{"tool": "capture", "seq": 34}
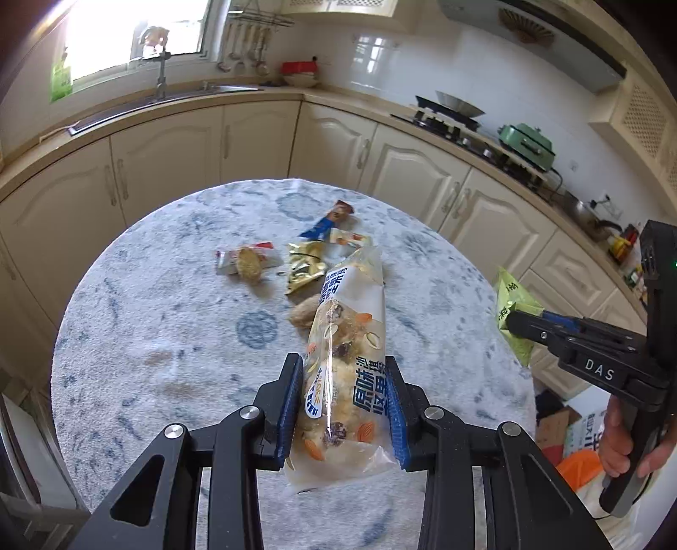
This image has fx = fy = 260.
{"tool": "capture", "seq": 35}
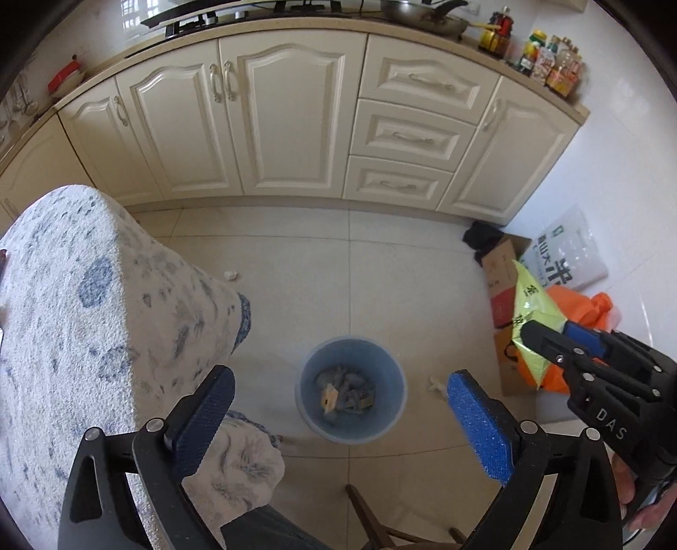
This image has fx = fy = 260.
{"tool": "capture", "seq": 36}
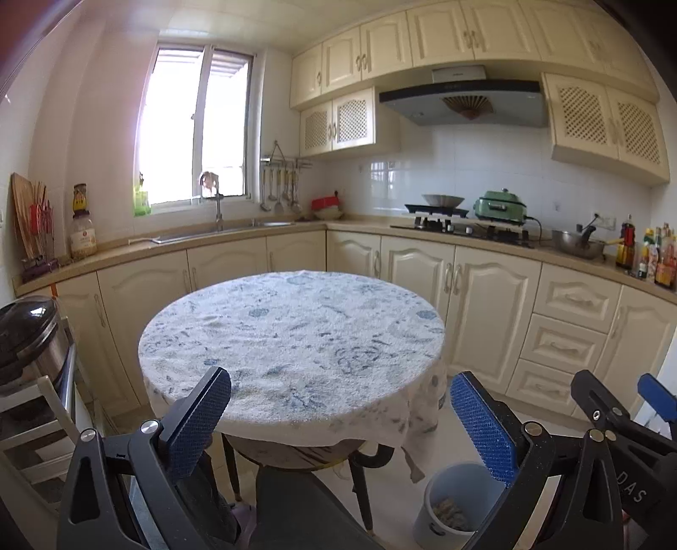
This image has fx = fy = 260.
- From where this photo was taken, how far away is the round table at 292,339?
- 41.3 centimetres
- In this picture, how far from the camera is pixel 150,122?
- 113.5 centimetres
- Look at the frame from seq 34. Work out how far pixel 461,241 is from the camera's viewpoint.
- 104.5 centimetres
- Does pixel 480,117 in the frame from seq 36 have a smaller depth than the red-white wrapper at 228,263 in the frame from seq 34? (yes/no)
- no
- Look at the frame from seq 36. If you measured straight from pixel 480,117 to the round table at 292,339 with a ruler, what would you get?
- 161.7 centimetres
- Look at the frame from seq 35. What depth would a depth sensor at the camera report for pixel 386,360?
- 64.6 centimetres
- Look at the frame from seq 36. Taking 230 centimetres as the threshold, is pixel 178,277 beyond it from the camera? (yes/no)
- no
